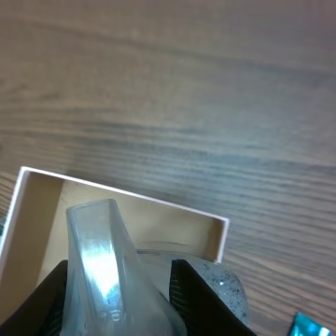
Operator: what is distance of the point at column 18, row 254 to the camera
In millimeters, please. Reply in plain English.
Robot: Relative to the camera, the point at column 18, row 254 sits at a depth of 278 millimeters.
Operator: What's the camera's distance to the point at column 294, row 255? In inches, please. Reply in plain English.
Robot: Measured from the camera, the point at column 294, row 255 is 13.5 inches away.
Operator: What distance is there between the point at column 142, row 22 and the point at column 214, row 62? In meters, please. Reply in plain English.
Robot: Going straight from the point at column 142, row 22 to the point at column 214, row 62 covers 0.105 meters.
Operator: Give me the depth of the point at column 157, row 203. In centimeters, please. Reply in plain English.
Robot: From the viewpoint of this photo, the point at column 157, row 203 is 35.1 centimeters away.
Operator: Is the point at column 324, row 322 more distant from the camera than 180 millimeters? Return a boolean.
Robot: true
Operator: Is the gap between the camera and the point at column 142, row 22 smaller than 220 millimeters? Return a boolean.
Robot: false
